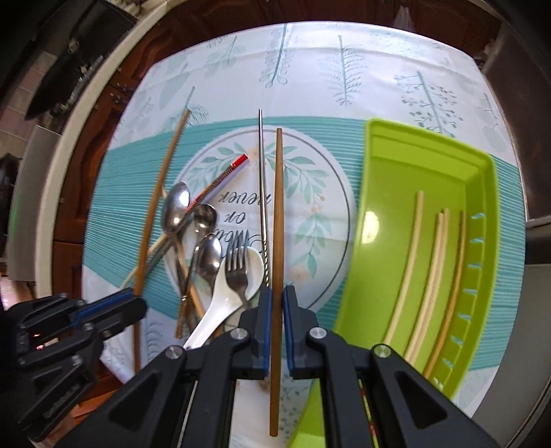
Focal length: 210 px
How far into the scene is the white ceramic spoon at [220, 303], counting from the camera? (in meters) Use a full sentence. The distance from the camera to the white ceramic spoon at [220, 303] is 0.175 m.
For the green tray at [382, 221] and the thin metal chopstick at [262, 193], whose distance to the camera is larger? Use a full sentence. Of the pair the green tray at [382, 221] and the thin metal chopstick at [262, 193], the one farther out is the thin metal chopstick.
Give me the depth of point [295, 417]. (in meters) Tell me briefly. The camera sees point [295, 417] at a depth of 0.155 m.
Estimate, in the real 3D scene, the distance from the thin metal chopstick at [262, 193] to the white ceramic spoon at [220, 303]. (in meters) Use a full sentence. The distance from the thin metal chopstick at [262, 193] to the white ceramic spoon at [220, 303] is 0.105 m.
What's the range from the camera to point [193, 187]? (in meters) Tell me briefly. The range from the camera to point [193, 187] is 0.213 m.
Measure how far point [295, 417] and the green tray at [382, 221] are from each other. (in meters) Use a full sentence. The real-world distance between point [295, 417] and the green tray at [382, 221] is approximately 0.206 m.
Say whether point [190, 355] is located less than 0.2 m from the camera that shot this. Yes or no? yes
